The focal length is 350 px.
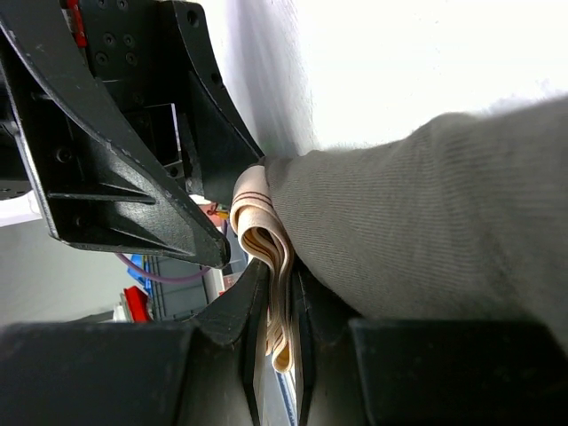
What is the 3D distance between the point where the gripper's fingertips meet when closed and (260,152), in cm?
5.1

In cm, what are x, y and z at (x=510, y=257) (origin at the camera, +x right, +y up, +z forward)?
(3.1, -0.6, 4.7)

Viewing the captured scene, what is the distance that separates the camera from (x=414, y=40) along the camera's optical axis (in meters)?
0.061

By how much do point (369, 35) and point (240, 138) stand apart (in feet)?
0.323

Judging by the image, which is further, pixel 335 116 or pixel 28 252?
pixel 28 252

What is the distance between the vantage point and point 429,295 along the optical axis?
64 mm

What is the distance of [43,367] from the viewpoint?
0.100 ft

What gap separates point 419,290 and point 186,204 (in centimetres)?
8.6

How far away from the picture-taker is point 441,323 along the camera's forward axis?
0.033m

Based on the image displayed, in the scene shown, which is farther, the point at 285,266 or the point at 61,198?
the point at 61,198

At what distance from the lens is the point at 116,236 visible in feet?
0.481

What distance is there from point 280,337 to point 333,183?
0.070m

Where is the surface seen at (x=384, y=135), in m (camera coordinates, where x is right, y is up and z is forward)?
(0.023, 0.017, 0.077)

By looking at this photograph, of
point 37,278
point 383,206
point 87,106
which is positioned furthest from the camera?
point 37,278

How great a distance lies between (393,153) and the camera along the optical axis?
0.071 meters

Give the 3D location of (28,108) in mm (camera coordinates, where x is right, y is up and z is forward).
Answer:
(-93, 38, 126)

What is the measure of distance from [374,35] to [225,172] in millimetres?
117

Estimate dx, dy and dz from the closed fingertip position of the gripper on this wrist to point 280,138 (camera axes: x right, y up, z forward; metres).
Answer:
(0.002, 0.054, 0.017)

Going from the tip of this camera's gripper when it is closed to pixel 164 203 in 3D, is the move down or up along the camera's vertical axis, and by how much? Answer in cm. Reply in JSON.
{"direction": "up", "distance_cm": 2.2}

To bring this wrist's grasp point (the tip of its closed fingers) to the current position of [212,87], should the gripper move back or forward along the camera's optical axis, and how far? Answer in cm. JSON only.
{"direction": "forward", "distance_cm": 2.0}

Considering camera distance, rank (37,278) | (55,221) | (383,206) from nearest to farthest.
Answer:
(383,206), (55,221), (37,278)

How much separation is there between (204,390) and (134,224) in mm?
118

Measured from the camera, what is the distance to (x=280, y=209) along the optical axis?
11.4 cm

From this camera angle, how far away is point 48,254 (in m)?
2.401

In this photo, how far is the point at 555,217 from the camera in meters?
0.040

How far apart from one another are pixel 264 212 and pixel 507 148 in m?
0.081
